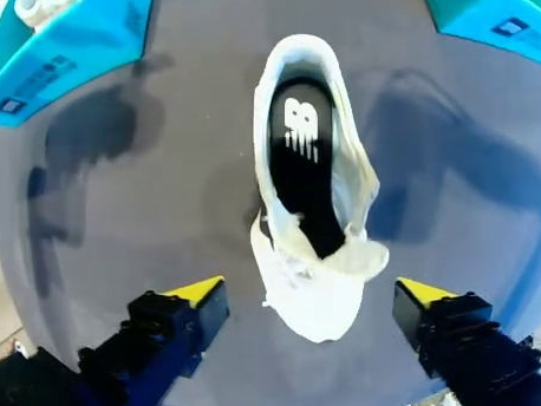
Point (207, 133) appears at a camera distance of 26.3 centimeters.
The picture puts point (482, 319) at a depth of 5.9 centimeters.
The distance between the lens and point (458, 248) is 26.6 centimeters.
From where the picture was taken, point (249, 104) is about 25.8 centimeters away.
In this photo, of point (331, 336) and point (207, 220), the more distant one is point (207, 220).
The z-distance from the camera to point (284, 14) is 24.2 centimeters.
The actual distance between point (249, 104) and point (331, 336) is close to 26.2 centimeters.
